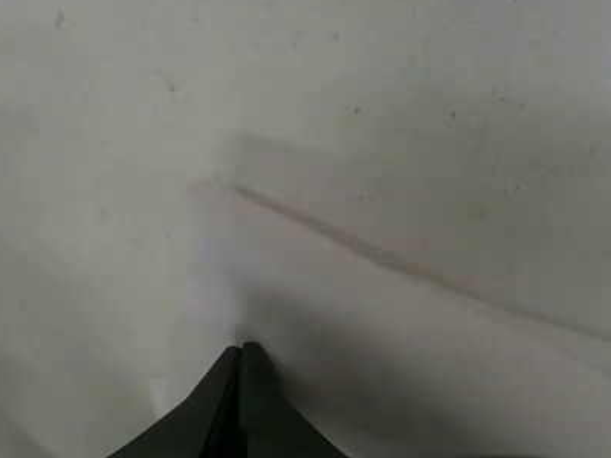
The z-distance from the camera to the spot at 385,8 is 5.5 inches.
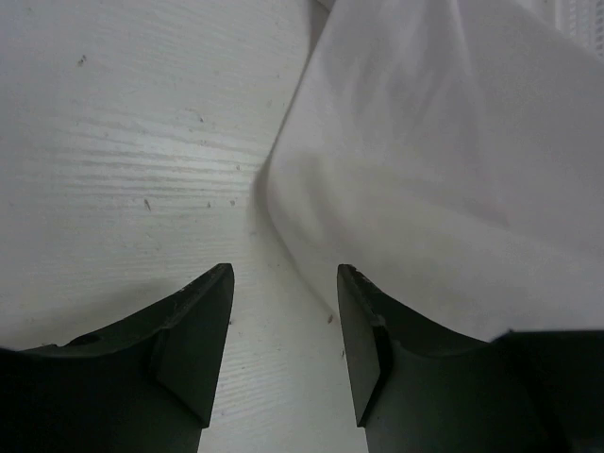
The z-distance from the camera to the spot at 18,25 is 5.5 inches.
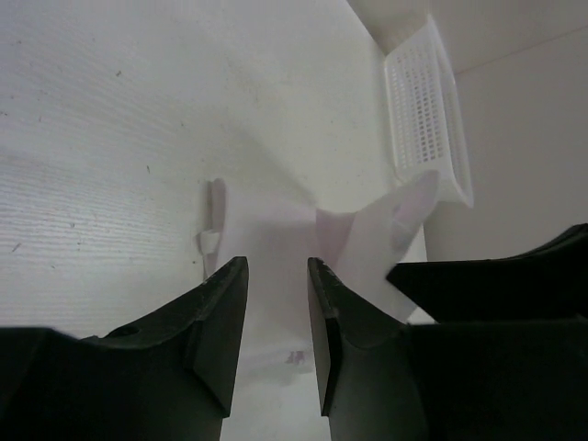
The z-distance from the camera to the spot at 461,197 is 27.5 inches.
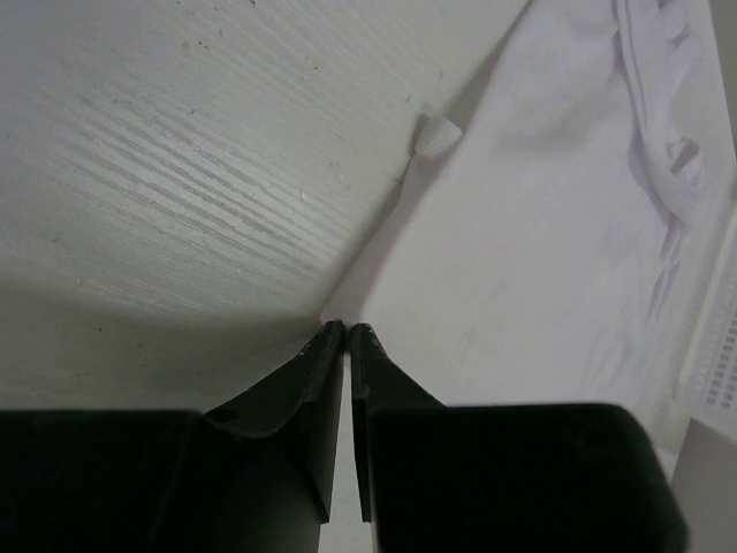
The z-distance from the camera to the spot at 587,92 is 9.6 inches.
